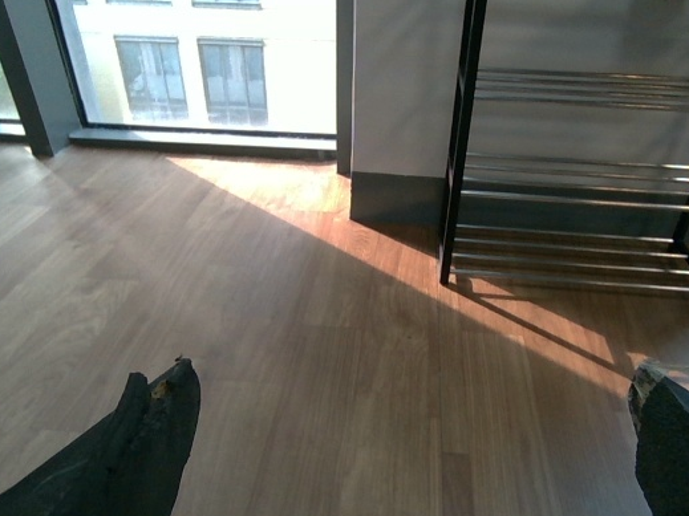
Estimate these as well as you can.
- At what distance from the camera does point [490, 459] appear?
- 66.3 cm.
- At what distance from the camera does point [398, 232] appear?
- 116.4 cm.
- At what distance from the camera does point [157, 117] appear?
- 169.6 cm.
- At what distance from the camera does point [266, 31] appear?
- 152.4 cm.
